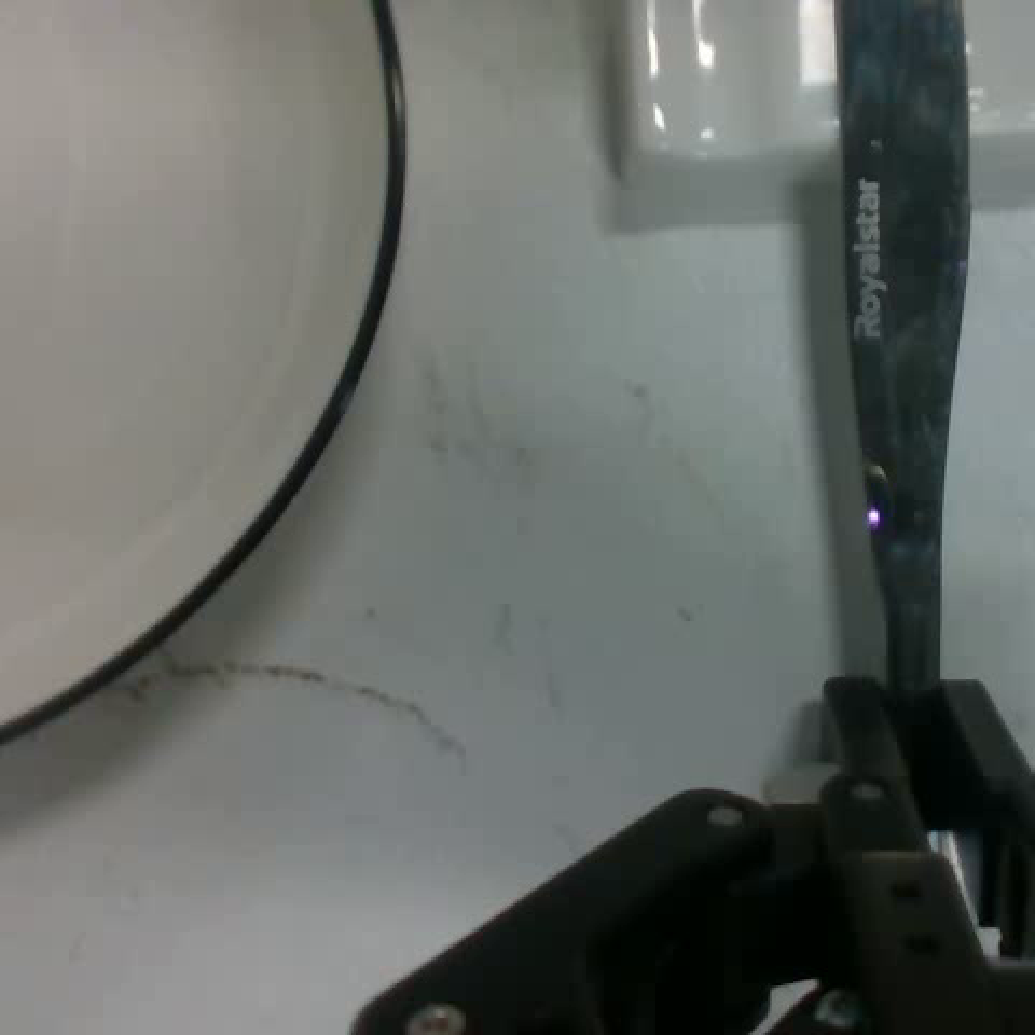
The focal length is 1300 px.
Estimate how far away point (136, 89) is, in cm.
20.1
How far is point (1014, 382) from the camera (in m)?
0.209
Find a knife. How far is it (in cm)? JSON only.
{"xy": [904, 434], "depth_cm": 18.9}
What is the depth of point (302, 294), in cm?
19.5
